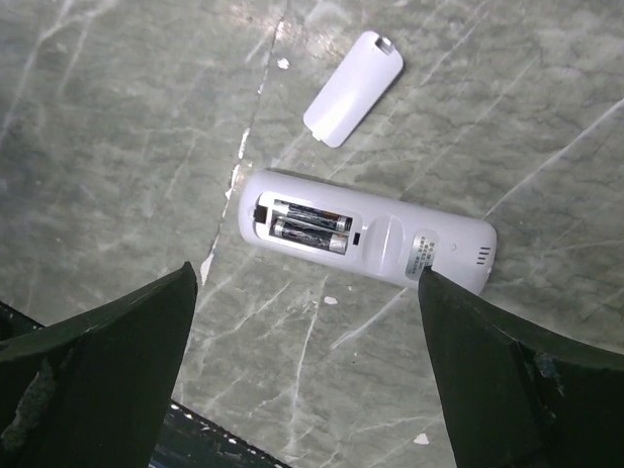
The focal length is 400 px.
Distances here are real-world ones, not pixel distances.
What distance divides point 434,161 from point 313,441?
0.205 meters

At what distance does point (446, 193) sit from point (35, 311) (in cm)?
33.3

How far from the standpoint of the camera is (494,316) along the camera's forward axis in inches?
3.86

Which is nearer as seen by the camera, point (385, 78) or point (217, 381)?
point (385, 78)

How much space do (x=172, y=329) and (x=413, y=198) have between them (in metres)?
0.144

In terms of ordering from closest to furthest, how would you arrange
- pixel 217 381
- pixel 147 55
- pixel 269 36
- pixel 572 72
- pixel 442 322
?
pixel 442 322 → pixel 572 72 → pixel 269 36 → pixel 147 55 → pixel 217 381

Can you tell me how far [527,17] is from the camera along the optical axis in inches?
7.27

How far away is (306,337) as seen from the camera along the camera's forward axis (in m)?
0.259

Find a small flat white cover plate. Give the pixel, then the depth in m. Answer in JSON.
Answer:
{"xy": [353, 88], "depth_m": 0.210}

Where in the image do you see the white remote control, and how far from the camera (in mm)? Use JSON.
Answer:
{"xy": [368, 231], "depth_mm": 210}

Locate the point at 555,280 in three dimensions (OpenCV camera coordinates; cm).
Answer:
(12.9, 2.5, 20.7)

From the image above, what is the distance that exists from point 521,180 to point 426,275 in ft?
0.322

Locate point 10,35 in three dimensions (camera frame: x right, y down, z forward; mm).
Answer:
(-207, -136, 274)

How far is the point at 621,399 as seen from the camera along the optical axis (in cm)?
4.9

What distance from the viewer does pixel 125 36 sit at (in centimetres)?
24.8

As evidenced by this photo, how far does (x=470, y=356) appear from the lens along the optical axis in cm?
9.9

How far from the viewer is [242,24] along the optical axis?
0.740ft

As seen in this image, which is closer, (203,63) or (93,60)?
(203,63)

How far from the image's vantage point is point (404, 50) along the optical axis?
204 millimetres
